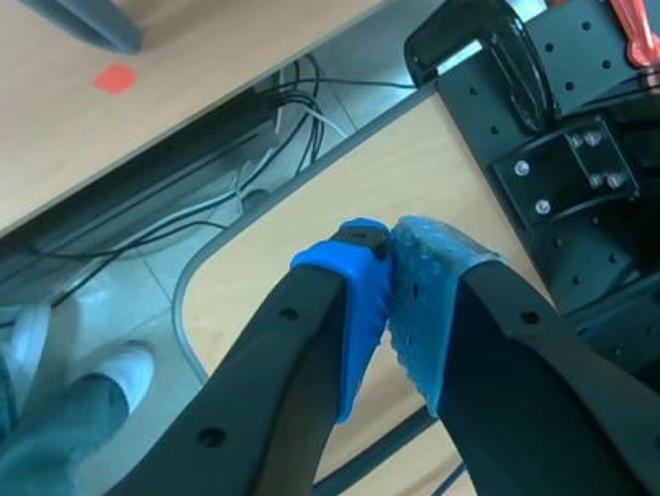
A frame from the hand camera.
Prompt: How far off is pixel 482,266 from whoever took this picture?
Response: 107 millimetres or so.

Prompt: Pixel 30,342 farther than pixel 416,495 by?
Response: by 650 millimetres

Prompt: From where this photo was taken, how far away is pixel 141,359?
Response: I'd say 1198 millimetres.

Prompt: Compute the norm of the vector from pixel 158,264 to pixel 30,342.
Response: About 255 millimetres.

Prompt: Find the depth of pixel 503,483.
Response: It's 94 millimetres away.

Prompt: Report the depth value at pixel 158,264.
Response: About 1194 millimetres from the camera.

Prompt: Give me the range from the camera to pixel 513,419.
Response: Its depth is about 90 millimetres.

